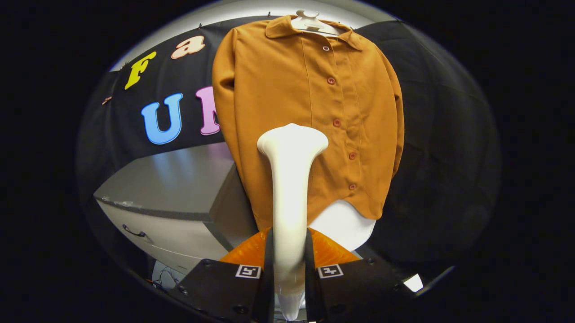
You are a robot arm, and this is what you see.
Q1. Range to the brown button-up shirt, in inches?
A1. 8.2 in

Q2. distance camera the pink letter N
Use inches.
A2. 26.8 in

